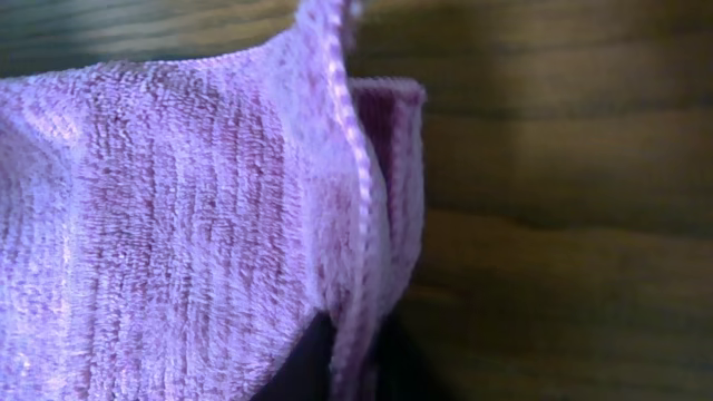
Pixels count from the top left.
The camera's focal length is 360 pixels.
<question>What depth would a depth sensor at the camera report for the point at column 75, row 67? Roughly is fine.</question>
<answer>146 millimeters</answer>
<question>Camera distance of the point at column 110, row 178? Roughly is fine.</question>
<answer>127 millimeters</answer>
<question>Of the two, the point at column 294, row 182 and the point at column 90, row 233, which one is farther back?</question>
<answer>the point at column 90, row 233</answer>
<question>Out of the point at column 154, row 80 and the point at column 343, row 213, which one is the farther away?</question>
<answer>the point at column 154, row 80</answer>
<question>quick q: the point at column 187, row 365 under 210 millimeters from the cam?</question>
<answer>yes</answer>
